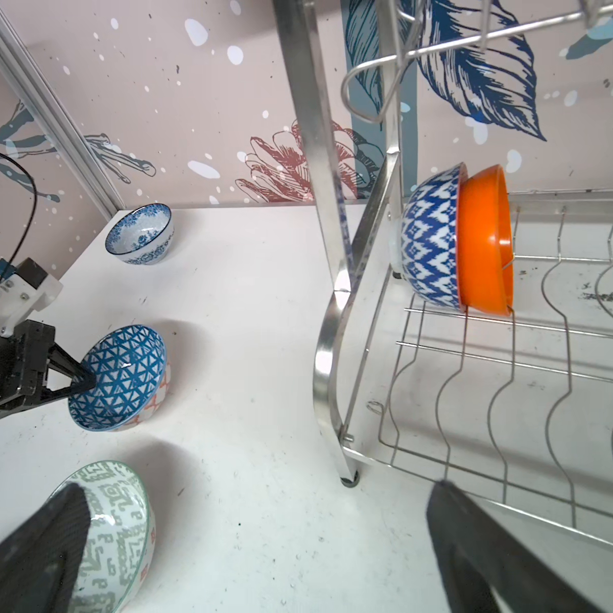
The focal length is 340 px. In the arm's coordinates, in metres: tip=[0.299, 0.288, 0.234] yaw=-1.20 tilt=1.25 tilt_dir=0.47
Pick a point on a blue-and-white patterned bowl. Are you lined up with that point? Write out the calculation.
Blue-and-white patterned bowl: at (429, 226)
Spot straight below the gripper: (342, 595)
Gap right in the image ~ 0.113 m
Gap up in the image ~ 0.187 m
Image right, in the arm's axes = (cos(yaw), sin(yaw)) = (cos(-1.20), sin(-1.20)) = (0.362, -0.932)
Image up, in the arm's axes = (-sin(yaw), cos(yaw)) = (0.932, 0.362)
Move = gap right * image right + gap up * image up = 0.113 * (0.362, -0.932) + 0.187 * (0.932, 0.362) = (0.215, -0.038) m
New position = tip + move = (0.299, 0.288) + (0.215, -0.038) = (0.514, 0.250) m
Distance to move = sqrt(0.215**2 + (-0.038)**2) = 0.218 m
Lined up (within 0.02 m)? 0.218 >= 0.02, so no
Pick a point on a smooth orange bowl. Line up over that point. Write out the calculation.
Smooth orange bowl: at (483, 228)
Spot straight below the gripper: (342, 595)
Gap right in the image ~ 0.144 m
Gap up in the image ~ 0.171 m
Image right, in the arm's axes = (cos(yaw), sin(yaw)) = (cos(-1.20), sin(-1.20)) = (0.362, -0.932)
Image up, in the arm's axes = (-sin(yaw), cos(yaw)) = (0.932, 0.362)
Move = gap right * image right + gap up * image up = 0.144 * (0.362, -0.932) + 0.171 * (0.932, 0.362) = (0.212, -0.072) m
New position = tip + move = (0.299, 0.288) + (0.212, -0.072) = (0.511, 0.216) m
Distance to move = sqrt(0.212**2 + (-0.072)**2) = 0.224 m
Lined up already (within 0.02 m)? 0.224 >= 0.02, so no
